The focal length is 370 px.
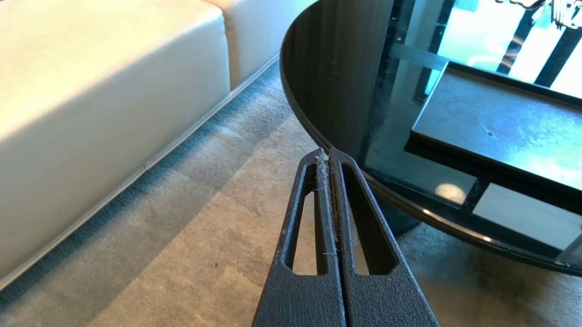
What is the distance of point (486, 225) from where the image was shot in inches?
17.90

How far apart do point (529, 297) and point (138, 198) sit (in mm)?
1033

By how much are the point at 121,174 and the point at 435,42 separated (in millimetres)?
766

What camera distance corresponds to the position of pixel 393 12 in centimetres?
89.8

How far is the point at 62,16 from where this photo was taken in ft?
2.854

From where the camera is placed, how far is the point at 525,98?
0.641m

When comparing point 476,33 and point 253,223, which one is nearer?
point 476,33

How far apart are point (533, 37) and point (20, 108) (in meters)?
1.038

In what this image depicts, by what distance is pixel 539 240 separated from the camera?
0.440m

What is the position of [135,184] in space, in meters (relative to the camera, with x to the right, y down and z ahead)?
(-0.454, 0.063, 1.085)

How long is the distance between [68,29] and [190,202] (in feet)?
1.642

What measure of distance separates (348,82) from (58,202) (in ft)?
2.039

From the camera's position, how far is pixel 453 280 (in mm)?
867

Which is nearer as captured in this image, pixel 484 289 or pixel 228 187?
pixel 484 289

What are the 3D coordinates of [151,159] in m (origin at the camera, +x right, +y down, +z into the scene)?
(-0.359, -0.007, 0.958)

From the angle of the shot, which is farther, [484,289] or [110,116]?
[484,289]

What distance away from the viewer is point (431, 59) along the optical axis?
747 mm

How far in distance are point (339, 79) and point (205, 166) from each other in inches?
23.60

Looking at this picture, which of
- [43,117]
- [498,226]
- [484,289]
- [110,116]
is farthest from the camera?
[484,289]

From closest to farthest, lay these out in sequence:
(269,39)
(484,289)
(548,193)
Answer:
(548,193)
(484,289)
(269,39)

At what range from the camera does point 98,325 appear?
783mm

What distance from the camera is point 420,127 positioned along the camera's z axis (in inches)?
22.82

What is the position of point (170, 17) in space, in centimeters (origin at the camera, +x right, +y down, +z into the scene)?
(-28.8, -34.9, 90.9)
